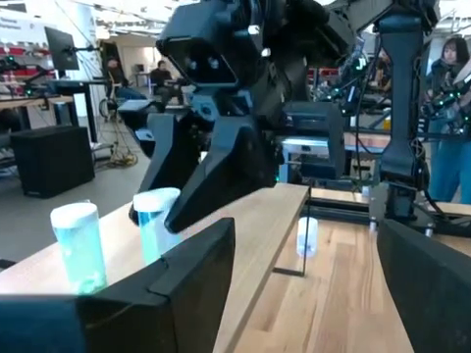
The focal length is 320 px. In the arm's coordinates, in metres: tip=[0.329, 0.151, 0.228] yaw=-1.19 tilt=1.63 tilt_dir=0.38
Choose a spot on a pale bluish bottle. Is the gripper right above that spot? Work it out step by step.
Pale bluish bottle: pixel (76, 216)
Spot straight below the gripper: below the image
Gap right in the image ≈ -0.146 m
Gap up in the image ≈ 0.091 m
Image right, in the arm's axes = (cos(yaw), sin(yaw)) = (cos(-1.19), sin(-1.19)) = (0.372, -0.928)
Image up, in the arm's axes = (-sin(yaw), cos(yaw)) = (0.928, 0.372)
Move = gap right × image right + gap up × image up = -0.146 × (0.372, -0.928) + 0.091 × (0.928, 0.372) = (0.030, 0.169) m
Target = tip + move = (0.329, 0.151) + (0.030, 0.169) = (0.359, 0.320) m
Length of the move = √(0.030² + 0.169²) = 0.172 m
Lined up (within 0.02 m)? 0.172 ≥ 0.02, so no
